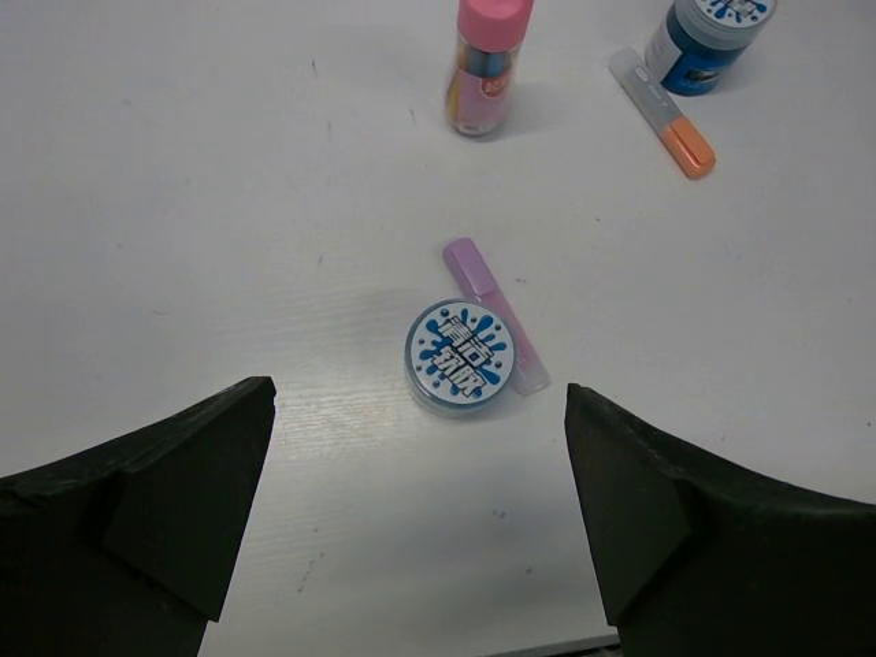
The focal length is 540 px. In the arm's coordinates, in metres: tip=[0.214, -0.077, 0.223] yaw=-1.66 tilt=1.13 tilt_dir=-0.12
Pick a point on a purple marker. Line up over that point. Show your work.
Purple marker: at (463, 259)
Where the gripper would land: (407, 438)
Offset right in the image ≈ 0.034 m
Offset up in the image ≈ 0.121 m
Image right, in the arm's axes = (cos(yaw), sin(yaw)) = (cos(-1.66), sin(-1.66)) = (-0.089, -0.996)
Image up, in the arm's axes = (-sin(yaw), cos(yaw)) = (0.996, -0.089)
Move = offset right · image right + offset up · image up = 0.034 · (-0.089, -0.996) + 0.121 · (0.996, -0.089) = (0.117, -0.045) m
New position = tip + move = (0.214, -0.077) + (0.117, -0.045) = (0.331, -0.122) m
Distance to move = √(0.117² + (-0.045)²) = 0.125 m
Lined up already (within 0.02 m)? 0.125 ≥ 0.02, so no
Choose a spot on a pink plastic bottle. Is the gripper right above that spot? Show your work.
Pink plastic bottle: at (490, 26)
Where the gripper would land: (407, 438)
Offset right in the image ≈ 0.039 m
Offset up in the image ≈ 0.222 m
Image right, in the arm's axes = (cos(yaw), sin(yaw)) = (cos(-1.66), sin(-1.66)) = (-0.089, -0.996)
Image up, in the arm's axes = (-sin(yaw), cos(yaw)) = (0.996, -0.089)
Move = offset right · image right + offset up · image up = 0.039 · (-0.089, -0.996) + 0.222 · (0.996, -0.089) = (0.218, -0.059) m
New position = tip + move = (0.214, -0.077) + (0.218, -0.059) = (0.432, -0.136) m
Distance to move = √(0.218² + (-0.059)²) = 0.226 m
Lined up (within 0.02 m)? 0.226 ≥ 0.02, so no
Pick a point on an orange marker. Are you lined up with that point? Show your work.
Orange marker: at (689, 147)
Where the gripper would land: (407, 438)
Offset right in the image ≈ 0.205 m
Offset up in the image ≈ 0.216 m
Image right, in the arm's axes = (cos(yaw), sin(yaw)) = (cos(-1.66), sin(-1.66)) = (-0.089, -0.996)
Image up, in the arm's axes = (-sin(yaw), cos(yaw)) = (0.996, -0.089)
Move = offset right · image right + offset up · image up = 0.205 · (-0.089, -0.996) + 0.216 · (0.996, -0.089) = (0.197, -0.223) m
New position = tip + move = (0.214, -0.077) + (0.197, -0.223) = (0.411, -0.300) m
Distance to move = √(0.197² + (-0.223)²) = 0.298 m
Lined up (within 0.02 m)? 0.298 ≥ 0.02, so no
